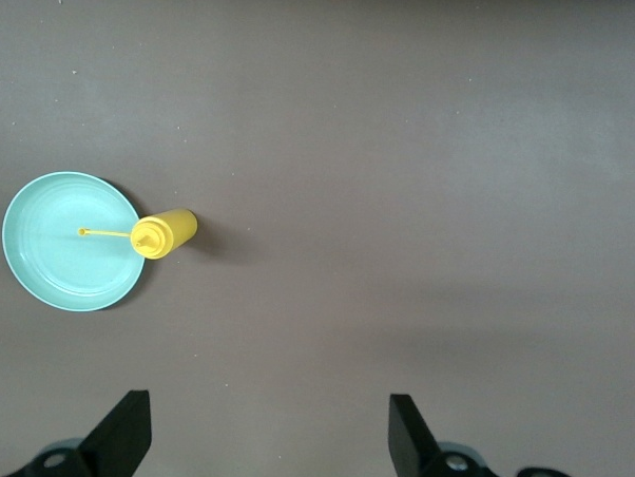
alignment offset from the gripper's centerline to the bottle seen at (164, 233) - Left: 13.4 cm and up: 4.9 cm
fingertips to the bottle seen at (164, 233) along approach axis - 28.6 cm
